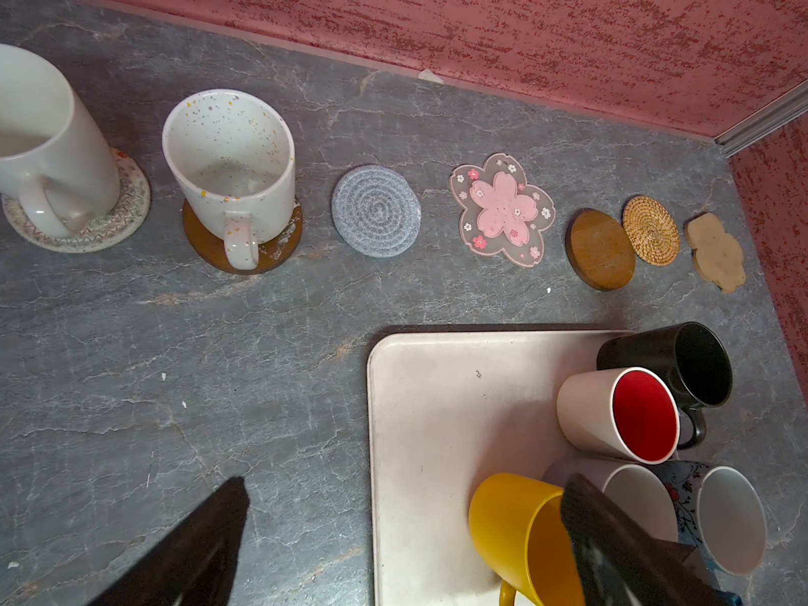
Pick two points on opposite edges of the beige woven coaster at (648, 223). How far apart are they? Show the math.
Physical size ≈ 10.8 cm
Edges: (635, 196), (667, 264)
Size in pixels = √((667 - 635)² + (264 - 196)²) = 75 px
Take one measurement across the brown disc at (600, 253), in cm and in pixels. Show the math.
Physical size ≈ 10.8 cm
Edges: (582, 213), (616, 288)
Size in pixels = √((616 - 582)² + (288 - 213)²) = 82 px
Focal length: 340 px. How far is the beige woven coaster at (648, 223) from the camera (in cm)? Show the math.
Depth = focal length · physical size / size in pixels = 340 · 10.8 / 75 = 49.0 cm
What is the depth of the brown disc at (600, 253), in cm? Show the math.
Depth = focal length · physical size / size in pixels = 340 · 10.8 / 82 = 44.8 cm
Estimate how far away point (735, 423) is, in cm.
47.7
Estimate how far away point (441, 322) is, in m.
0.39
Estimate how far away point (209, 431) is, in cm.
29.6
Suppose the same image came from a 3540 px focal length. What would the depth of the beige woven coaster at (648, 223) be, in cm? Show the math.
Depth = focal length · physical size / size in pixels = 3540 · 10.8 / 75 = 509.8 cm
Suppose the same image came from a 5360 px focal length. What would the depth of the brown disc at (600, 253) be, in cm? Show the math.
Depth = focal length · physical size / size in pixels = 5360 · 10.8 / 82 = 706.0 cm
